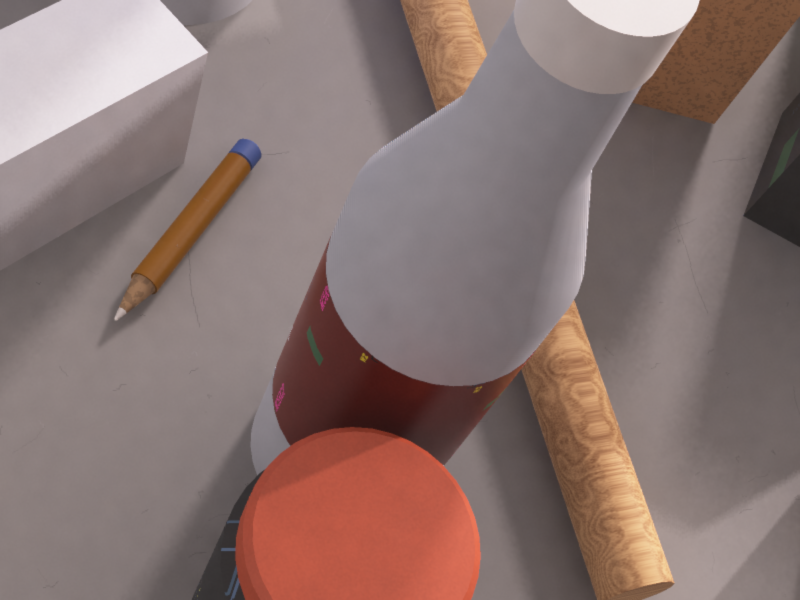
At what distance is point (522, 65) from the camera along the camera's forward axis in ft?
0.826

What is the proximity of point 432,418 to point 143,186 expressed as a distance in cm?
17.0

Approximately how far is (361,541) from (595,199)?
23.6 cm

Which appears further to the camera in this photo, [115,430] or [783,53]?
[783,53]

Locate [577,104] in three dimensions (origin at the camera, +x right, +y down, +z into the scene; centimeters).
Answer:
(3.4, -3.7, 25.1)

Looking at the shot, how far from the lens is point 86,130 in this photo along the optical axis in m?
0.401

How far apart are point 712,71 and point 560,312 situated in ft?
0.791

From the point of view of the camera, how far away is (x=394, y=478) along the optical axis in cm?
32.4

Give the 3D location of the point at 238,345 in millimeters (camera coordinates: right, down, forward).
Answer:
(-54, 15, 443)

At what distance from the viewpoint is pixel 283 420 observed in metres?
0.385

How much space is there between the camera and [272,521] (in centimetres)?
31.1

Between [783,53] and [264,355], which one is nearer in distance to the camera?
[264,355]

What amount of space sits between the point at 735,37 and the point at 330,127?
0.156m

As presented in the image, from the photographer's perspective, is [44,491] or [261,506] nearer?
[261,506]

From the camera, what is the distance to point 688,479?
1.524 ft

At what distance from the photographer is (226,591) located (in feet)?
1.050

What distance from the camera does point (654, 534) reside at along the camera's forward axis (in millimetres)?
425
